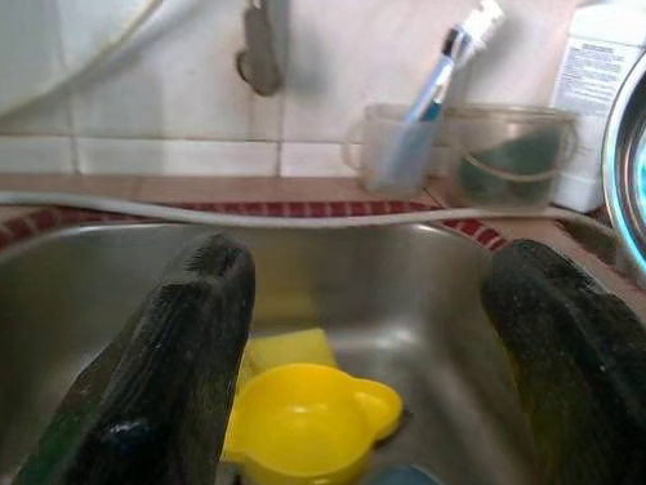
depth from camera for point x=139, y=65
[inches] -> About 17.6 in
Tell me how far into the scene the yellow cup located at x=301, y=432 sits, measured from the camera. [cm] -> About 39.0 cm
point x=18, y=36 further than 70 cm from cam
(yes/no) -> No
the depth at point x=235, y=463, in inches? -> About 14.5 in
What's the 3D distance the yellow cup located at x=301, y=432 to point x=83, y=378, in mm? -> About 345 mm
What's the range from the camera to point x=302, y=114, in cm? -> About 50.1 cm
